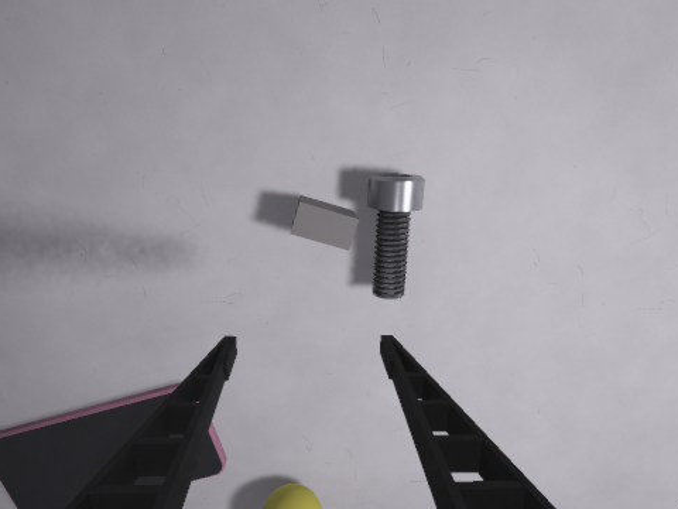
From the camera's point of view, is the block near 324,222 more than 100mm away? yes
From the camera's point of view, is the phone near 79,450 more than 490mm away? no
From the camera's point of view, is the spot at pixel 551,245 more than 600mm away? no
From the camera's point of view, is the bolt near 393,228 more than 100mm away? yes
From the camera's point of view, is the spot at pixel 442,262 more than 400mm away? no
